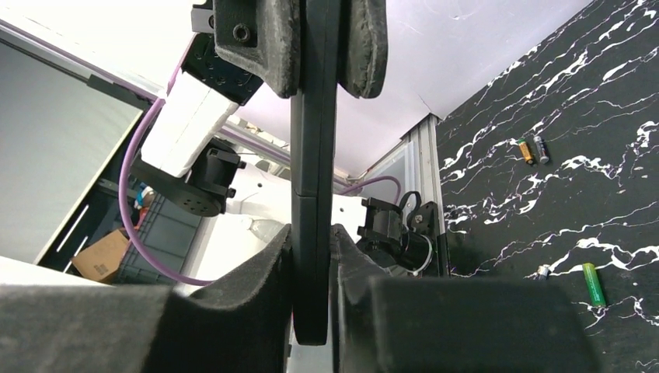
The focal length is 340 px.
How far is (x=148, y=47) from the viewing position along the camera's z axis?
2.170ft

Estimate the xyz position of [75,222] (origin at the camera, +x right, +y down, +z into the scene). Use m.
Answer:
(-1.814, 0.233, 2.377)

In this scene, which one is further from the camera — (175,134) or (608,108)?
(608,108)

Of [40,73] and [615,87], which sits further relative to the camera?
[40,73]

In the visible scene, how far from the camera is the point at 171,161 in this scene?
1.277 ft

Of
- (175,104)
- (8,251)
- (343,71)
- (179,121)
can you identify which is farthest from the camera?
(8,251)

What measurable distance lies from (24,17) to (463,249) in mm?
893

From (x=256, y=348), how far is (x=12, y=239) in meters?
2.93

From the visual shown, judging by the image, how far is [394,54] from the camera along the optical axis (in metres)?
0.62

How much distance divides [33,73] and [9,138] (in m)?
0.58

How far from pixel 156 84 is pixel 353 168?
0.50 meters

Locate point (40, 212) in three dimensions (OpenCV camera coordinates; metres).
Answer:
(-1.977, 0.154, 2.271)

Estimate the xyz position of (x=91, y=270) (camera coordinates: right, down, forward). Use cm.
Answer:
(-157.6, 53.3, 220.0)

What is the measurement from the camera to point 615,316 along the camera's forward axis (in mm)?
315

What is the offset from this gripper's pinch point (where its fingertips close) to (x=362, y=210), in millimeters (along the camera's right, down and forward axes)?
(55, 12, 344)

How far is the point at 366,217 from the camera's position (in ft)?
1.61

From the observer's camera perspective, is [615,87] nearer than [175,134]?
No

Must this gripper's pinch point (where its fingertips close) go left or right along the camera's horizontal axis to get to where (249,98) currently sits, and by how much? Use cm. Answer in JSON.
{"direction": "left", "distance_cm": 5.9}

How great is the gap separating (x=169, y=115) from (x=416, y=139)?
546 millimetres

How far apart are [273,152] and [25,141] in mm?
2589

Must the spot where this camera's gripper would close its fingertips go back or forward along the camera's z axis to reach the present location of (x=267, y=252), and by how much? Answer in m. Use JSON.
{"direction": "back", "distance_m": 0.045}

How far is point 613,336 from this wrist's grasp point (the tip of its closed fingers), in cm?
33.8

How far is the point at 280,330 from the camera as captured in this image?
8.7 centimetres

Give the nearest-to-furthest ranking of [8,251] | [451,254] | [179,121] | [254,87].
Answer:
[254,87], [179,121], [451,254], [8,251]

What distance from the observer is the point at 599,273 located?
1.118 feet

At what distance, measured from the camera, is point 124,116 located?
279.1cm

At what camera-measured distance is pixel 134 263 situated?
2261mm
